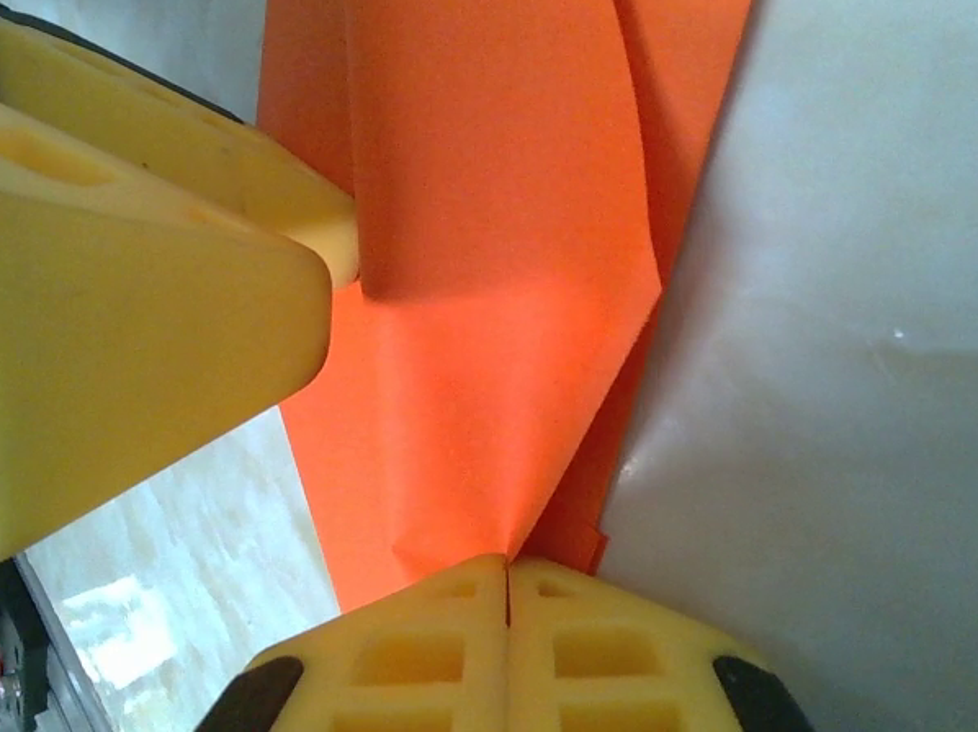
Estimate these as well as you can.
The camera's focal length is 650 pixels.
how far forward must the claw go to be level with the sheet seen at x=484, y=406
0.9 centimetres.
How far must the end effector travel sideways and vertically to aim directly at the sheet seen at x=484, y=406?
0.3 centimetres left; 2.6 centimetres up.
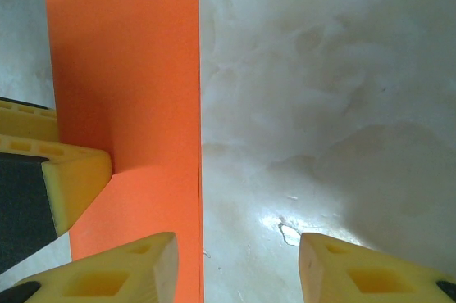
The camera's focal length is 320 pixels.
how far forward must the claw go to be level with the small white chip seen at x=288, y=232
1.8 centimetres.
